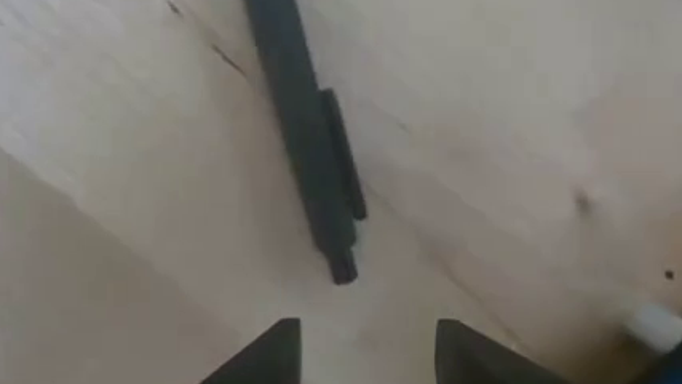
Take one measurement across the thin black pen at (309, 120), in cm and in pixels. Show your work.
Real size ~ 1.3 cm
Opposite edges: (279, 130), (339, 112)
Size in pixels = sqrt((339 - 279)**2 + (130 - 112)**2) = 63 px
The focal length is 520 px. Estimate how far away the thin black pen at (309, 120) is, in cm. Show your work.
Depth = focal length * real size / size in pixels = 520 * 1.3 / 63 = 10.7 cm
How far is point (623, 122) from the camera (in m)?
0.124
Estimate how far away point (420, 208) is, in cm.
12.4
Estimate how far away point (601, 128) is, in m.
0.124
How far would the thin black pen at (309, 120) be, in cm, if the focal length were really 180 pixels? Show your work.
Depth = focal length * real size / size in pixels = 180 * 1.3 / 63 = 3.7 cm
